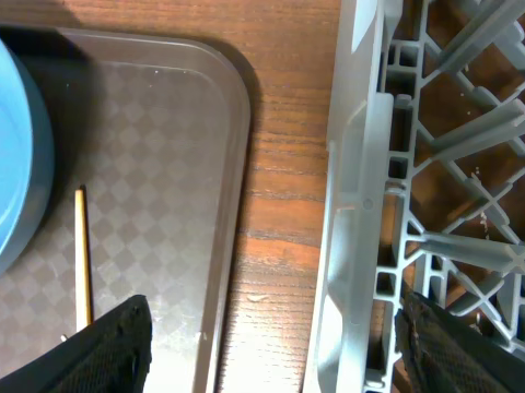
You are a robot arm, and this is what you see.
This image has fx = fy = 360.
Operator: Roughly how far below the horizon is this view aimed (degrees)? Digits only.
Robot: 84
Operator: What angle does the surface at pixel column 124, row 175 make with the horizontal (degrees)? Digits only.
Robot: 1
